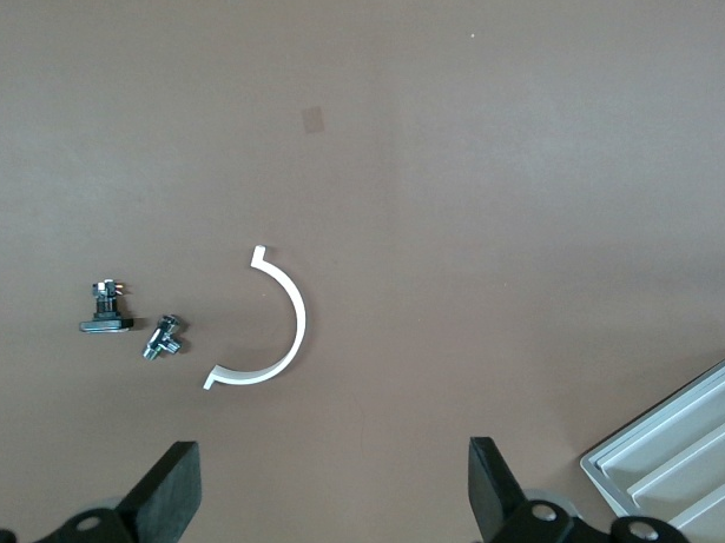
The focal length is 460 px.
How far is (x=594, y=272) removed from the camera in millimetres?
578

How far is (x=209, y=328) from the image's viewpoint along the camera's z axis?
58.5 cm

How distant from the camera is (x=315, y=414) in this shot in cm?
60.0

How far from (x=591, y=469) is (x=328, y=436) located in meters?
0.342

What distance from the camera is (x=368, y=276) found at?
1.898 feet

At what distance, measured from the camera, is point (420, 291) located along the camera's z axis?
0.581 m

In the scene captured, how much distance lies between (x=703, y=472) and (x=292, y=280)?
1.728 ft

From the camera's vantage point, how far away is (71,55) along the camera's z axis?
1.788 ft

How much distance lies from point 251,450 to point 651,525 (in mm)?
583

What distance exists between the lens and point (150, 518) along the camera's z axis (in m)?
0.116

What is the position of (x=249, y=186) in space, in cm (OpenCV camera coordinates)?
(-13.9, -10.4, 56.5)

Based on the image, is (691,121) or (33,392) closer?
(691,121)

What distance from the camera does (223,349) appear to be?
0.589 metres

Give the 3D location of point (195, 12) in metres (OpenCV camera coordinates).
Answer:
(-0.198, -0.306, 0.540)

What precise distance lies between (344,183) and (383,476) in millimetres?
391

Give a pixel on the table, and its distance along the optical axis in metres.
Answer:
(333,496), 0.613 metres

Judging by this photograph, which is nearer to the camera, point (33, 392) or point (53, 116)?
point (53, 116)
